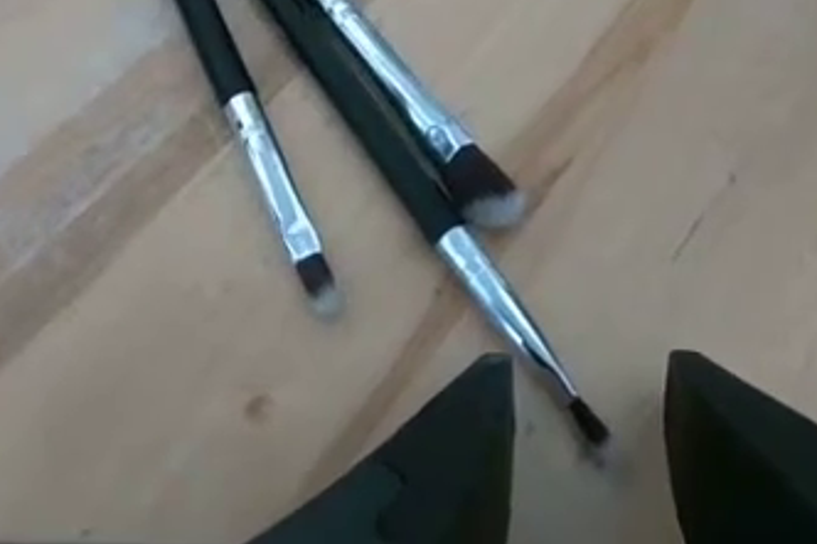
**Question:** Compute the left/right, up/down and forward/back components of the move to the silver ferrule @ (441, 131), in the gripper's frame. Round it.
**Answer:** left 2 centimeters; up 3 centimeters; forward 1 centimeter

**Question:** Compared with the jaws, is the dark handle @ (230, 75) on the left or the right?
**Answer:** left

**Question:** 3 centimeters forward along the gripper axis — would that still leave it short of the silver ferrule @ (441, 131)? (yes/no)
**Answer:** no

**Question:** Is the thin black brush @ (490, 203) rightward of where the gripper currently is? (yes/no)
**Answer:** no

